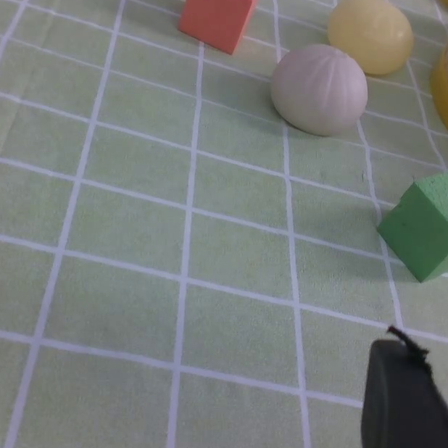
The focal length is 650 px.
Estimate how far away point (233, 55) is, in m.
0.38
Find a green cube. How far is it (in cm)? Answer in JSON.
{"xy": [444, 220], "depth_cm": 28.0}
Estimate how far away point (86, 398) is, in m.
0.21
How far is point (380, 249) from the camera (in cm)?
30.4
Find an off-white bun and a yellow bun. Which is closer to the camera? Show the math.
Off-white bun: at (319, 79), depth: about 32.8 cm
Yellow bun: at (370, 33), depth: about 38.7 cm
Comparison: 32.8 < 38.7
Closer: off-white bun
